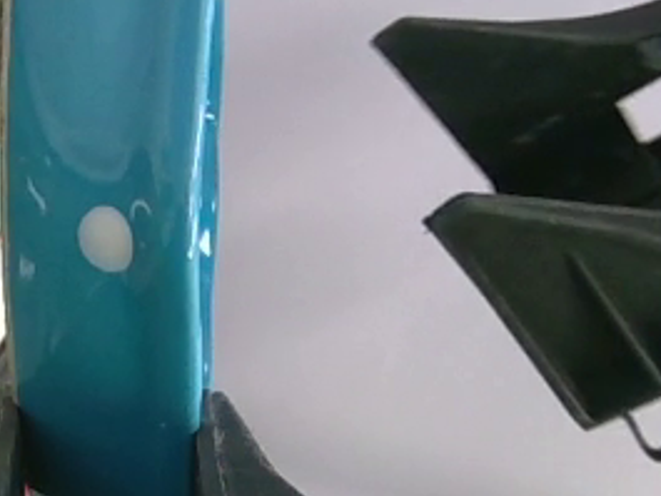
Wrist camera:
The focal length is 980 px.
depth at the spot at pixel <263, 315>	70 cm
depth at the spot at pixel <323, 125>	62 cm
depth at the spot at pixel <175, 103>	11 cm
